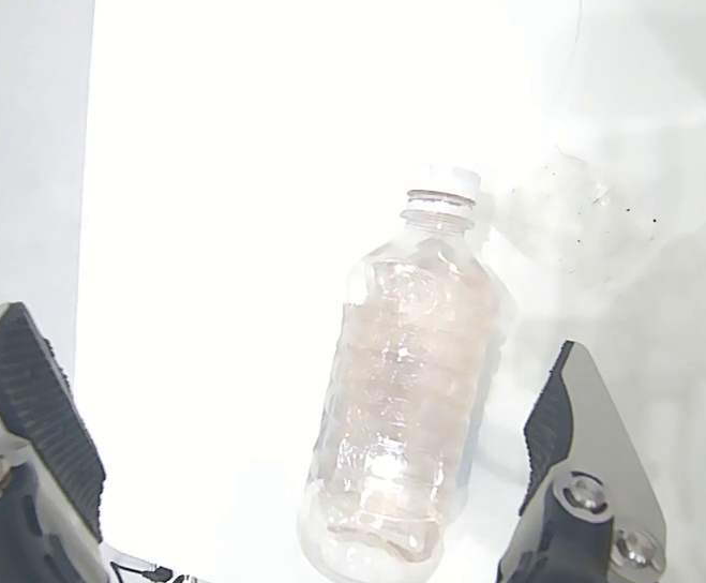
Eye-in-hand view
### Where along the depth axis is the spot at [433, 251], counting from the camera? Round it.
approx. 22 centimeters

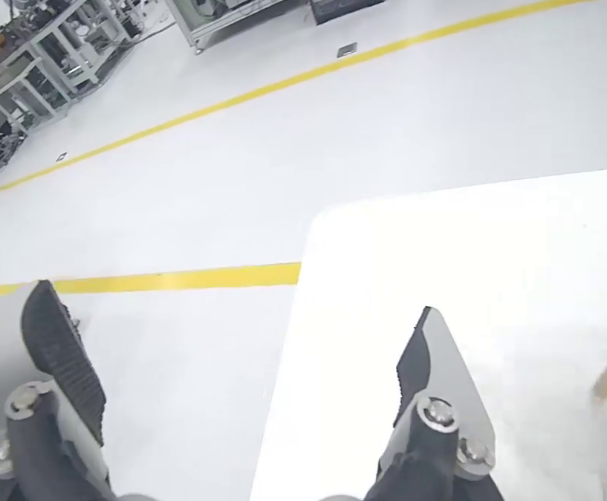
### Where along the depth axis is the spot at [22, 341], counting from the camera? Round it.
approx. 7 centimeters

